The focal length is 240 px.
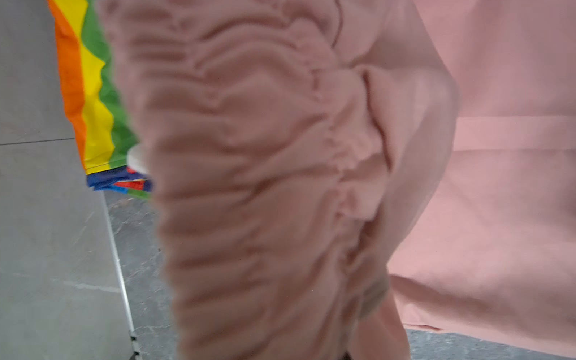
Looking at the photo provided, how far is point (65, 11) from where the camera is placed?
0.271 meters

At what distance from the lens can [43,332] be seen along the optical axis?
0.418 m

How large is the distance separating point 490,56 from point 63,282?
2.159ft

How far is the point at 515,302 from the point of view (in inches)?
8.82

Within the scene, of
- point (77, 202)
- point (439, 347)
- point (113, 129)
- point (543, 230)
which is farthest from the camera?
point (77, 202)

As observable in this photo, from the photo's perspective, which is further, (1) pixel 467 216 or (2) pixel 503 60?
(1) pixel 467 216

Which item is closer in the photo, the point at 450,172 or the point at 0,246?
the point at 450,172

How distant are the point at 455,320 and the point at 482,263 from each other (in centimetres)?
5.9

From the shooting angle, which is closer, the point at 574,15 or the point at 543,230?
the point at 574,15

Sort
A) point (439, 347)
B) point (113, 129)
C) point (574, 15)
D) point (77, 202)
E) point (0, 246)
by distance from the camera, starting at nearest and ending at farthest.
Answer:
1. point (574, 15)
2. point (439, 347)
3. point (113, 129)
4. point (0, 246)
5. point (77, 202)

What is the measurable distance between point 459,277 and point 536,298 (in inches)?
2.22

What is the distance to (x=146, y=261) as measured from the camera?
1.317ft

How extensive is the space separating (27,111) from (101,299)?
1.118 ft

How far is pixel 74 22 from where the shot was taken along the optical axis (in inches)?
10.75

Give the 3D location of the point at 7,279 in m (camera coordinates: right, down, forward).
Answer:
(-0.415, 0.136, 0.375)

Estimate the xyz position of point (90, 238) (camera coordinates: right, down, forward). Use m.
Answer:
(-0.372, 0.100, 0.470)

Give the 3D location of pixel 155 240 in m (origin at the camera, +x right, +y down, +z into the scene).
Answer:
(-0.204, 0.085, 0.383)

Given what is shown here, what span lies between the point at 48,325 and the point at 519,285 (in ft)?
2.108

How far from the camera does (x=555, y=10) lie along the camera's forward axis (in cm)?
16.7

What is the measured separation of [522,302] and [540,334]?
0.096 feet

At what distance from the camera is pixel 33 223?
398 mm

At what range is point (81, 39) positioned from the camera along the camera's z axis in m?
0.280

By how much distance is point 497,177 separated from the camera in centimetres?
20.6
